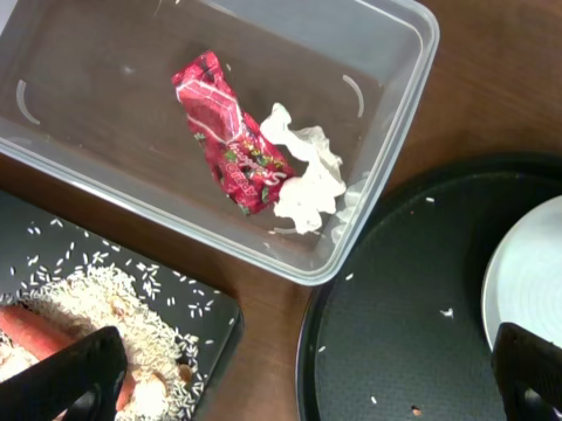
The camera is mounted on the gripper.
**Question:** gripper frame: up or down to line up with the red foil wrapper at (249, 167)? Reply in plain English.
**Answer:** In the end effector's frame, the vertical direction toward the red foil wrapper at (249, 167) is down.

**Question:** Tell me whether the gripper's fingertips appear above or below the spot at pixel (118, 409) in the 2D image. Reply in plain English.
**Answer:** In the 2D image, the gripper's fingertips are above the spot at pixel (118, 409).

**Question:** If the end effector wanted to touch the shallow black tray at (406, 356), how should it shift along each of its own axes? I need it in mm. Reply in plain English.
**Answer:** It's 80 mm right, 177 mm down and 162 mm forward in the gripper's frame.

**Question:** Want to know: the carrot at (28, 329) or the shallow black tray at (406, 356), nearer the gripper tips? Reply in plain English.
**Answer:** That would be the shallow black tray.

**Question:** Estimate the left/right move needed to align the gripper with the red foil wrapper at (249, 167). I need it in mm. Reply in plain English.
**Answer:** Just about 51 mm left.

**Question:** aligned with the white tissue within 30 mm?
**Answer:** No.

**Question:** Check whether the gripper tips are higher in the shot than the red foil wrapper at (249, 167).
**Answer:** No.

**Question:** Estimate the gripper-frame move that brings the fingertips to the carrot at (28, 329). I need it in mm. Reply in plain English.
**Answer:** Measured from the fingertips in gripper coordinates, the carrot at (28, 329) lies 219 mm left, 138 mm down and 150 mm forward.

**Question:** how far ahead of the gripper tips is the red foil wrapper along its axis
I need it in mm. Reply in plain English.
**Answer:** 226 mm in the pointing direction.

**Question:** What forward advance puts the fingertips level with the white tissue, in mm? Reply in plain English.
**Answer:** 199 mm or so.

